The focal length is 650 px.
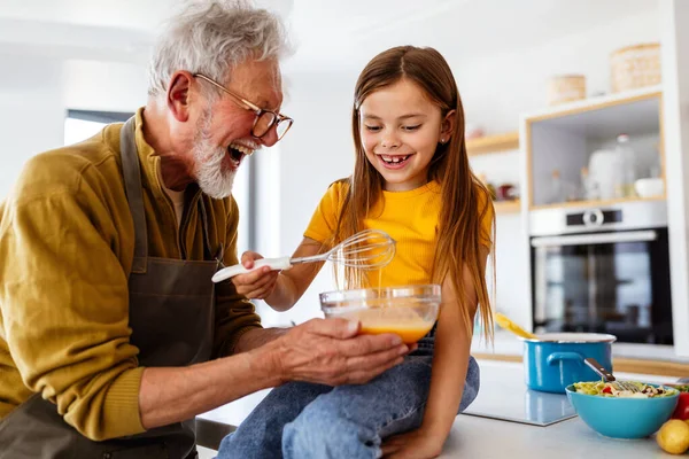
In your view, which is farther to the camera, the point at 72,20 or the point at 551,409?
the point at 72,20

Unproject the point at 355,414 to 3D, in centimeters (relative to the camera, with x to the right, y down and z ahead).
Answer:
(2, 27, 95)

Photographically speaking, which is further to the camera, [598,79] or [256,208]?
[256,208]

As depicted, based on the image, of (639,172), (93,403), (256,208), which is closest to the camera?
(93,403)

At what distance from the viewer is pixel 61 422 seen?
1.15 m

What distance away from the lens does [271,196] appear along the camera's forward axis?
489cm

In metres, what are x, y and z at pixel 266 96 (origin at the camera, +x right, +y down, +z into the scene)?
(-0.16, -0.28, 1.37)

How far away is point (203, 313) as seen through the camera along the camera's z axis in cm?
138

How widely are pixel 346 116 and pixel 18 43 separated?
2.21 m

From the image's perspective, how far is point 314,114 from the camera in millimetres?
4816

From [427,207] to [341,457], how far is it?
0.65 meters

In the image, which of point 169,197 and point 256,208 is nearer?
point 169,197

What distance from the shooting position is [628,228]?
2.97 metres

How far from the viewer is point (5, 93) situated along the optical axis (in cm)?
397

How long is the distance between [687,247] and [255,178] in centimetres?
321

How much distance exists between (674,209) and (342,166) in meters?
2.52

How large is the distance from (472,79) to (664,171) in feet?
5.49

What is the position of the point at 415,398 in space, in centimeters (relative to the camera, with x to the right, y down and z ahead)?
(12, 28, 108)

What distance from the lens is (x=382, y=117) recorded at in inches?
54.6

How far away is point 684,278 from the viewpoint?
9.05 feet

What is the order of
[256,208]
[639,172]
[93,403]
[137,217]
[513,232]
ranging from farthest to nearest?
[256,208] → [513,232] → [639,172] → [137,217] → [93,403]

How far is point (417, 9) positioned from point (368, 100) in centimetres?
224

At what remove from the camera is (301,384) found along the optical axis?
1.17 meters
